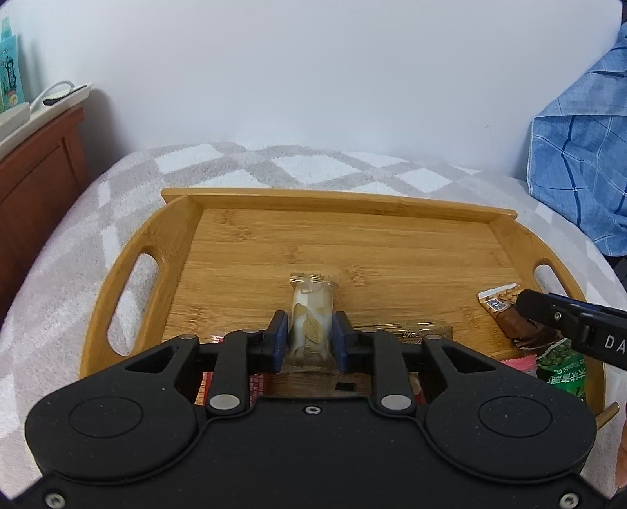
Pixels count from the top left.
### What's the camera's distance to the tray at (353, 243)?
9.5 inches

### in the picture how much farther away pixel (151, 175) is than the pale wrapped bar at (312, 309)
7.0 inches

### Range to pixel (254, 166)?
13.8 inches

### How far away does pixel (482, 325) sit from the point where this was shot?
7.4 inches

### What's the distance to pixel (218, 177) from the camera position?
12.9 inches

